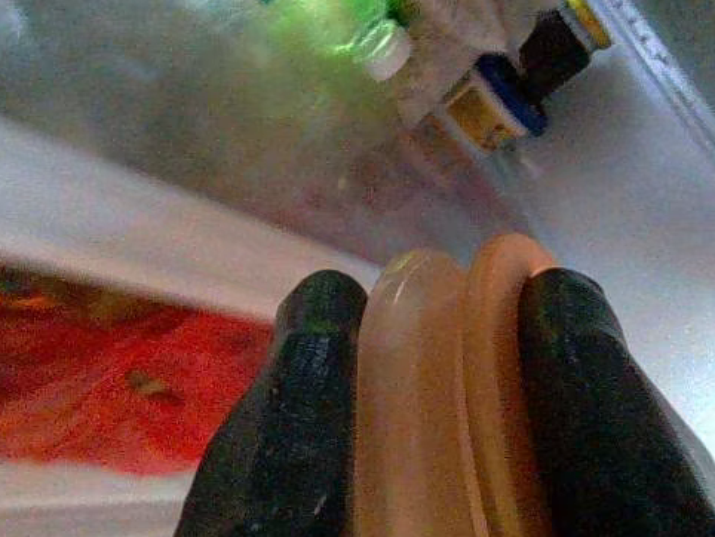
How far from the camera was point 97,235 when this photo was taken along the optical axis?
152 mm

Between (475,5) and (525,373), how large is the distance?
28.9 cm

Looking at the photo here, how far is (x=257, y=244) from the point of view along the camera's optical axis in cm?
19.6

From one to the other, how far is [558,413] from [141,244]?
126mm

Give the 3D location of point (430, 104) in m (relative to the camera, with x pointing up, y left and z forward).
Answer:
(0.114, -0.051, 0.421)

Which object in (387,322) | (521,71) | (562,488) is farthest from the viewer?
(521,71)

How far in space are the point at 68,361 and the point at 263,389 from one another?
0.916ft

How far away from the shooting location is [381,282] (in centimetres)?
9.9

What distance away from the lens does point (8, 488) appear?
31.4cm

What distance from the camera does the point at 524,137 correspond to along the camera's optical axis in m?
0.536

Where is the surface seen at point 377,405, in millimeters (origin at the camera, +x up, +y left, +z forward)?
(-18, -3, 79)

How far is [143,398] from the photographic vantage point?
318 mm

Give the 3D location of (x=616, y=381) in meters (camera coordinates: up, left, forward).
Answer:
(-0.012, -0.028, 0.065)

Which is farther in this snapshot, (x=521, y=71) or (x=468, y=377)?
(x=521, y=71)

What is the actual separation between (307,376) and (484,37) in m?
0.299

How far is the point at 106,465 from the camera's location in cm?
32.9

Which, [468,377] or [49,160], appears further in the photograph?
[49,160]

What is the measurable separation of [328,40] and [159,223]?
211 mm

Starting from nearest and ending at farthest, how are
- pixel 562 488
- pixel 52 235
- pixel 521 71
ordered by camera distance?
pixel 562 488
pixel 52 235
pixel 521 71

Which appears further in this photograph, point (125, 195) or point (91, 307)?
point (91, 307)

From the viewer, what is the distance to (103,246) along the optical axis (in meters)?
0.152

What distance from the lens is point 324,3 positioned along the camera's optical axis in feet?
1.065

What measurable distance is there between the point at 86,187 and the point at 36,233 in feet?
0.064
